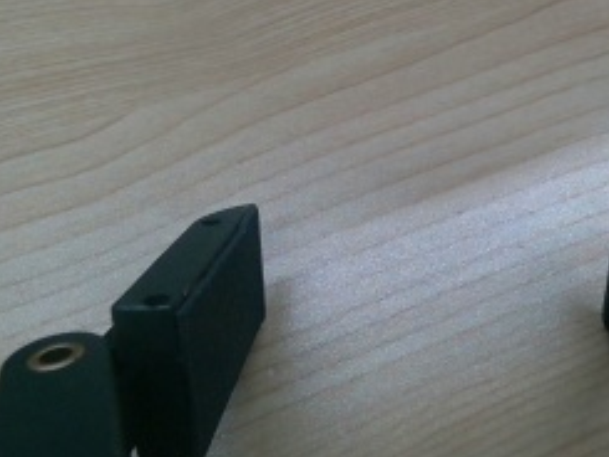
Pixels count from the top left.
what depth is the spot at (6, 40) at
15.6 cm
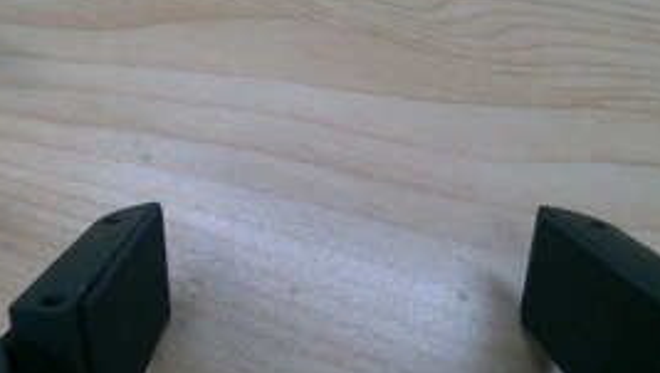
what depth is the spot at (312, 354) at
9.7 cm
